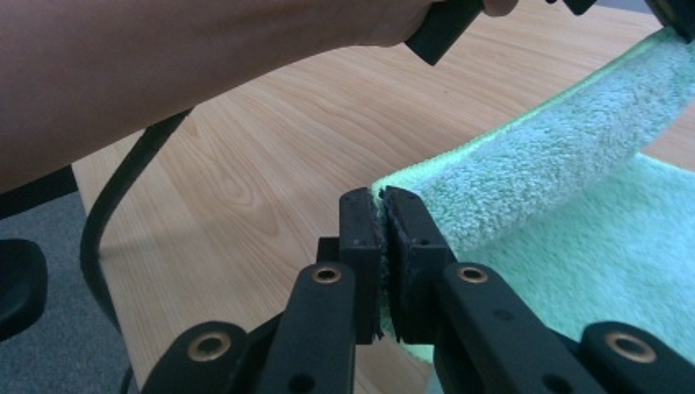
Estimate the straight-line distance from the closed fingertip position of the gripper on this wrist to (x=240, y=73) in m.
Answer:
0.082

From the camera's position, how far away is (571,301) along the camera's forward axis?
0.173 meters

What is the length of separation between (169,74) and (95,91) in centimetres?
2.6

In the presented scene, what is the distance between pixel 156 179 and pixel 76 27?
18.9 centimetres

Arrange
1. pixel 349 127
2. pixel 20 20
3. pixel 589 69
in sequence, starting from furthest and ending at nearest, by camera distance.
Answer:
pixel 589 69 > pixel 349 127 > pixel 20 20

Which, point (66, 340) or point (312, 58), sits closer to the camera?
point (312, 58)

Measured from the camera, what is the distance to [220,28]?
0.422 feet

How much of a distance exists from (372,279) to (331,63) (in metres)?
0.374

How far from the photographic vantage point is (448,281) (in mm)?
68

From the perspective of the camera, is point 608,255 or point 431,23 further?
point 608,255

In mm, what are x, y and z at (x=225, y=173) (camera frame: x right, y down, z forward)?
(-97, -19, 283)

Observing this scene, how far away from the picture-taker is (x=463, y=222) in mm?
128

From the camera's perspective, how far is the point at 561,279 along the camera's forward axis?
18.1cm

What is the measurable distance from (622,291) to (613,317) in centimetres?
1.6

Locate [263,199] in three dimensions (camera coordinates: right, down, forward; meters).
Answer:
(-0.060, 0.002, 0.257)

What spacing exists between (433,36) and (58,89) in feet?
0.492

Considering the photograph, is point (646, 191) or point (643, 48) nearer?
point (643, 48)

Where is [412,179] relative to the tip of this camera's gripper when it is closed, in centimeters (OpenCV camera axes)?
(1.5, -1.3, 2.0)

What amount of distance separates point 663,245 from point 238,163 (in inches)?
11.09

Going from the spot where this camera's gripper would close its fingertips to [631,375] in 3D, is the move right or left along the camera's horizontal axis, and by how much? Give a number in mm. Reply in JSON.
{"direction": "right", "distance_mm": 29}

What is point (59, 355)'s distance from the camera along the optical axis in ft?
2.864

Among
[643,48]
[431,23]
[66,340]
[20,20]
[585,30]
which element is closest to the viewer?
[20,20]

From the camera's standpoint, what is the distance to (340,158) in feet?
0.923

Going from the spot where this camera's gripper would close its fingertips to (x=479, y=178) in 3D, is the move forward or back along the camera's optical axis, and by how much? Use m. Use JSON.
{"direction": "forward", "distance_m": 0.024}

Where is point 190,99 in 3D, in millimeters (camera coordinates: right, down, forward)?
(-63, -39, 144)

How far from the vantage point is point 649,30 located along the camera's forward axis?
38.4 centimetres

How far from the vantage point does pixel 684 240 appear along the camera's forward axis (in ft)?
0.622
